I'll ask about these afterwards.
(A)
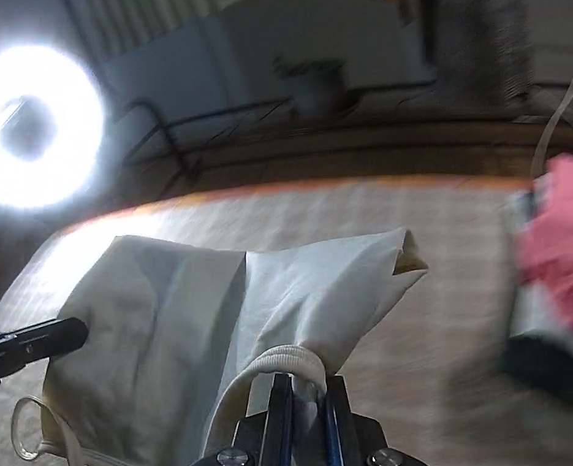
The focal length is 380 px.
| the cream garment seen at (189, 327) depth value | 191mm |
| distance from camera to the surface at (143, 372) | 181mm |
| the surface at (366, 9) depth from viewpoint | 1081mm |
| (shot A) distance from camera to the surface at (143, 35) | 793mm |
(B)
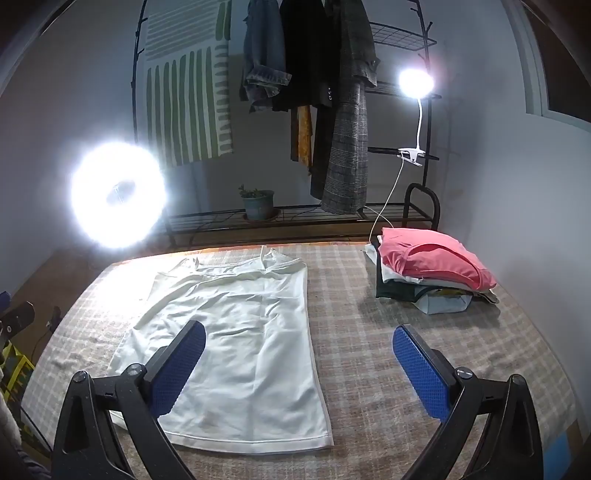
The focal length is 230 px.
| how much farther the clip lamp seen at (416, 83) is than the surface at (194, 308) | 124mm |
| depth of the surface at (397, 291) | 374mm |
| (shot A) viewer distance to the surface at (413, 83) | 874mm |
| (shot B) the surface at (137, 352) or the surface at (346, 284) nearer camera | the surface at (137, 352) |
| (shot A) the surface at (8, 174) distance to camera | 528mm |
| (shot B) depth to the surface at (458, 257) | 390mm |
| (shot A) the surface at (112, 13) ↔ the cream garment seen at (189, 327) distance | 921mm |
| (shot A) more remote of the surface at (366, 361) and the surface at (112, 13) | the surface at (112, 13) |
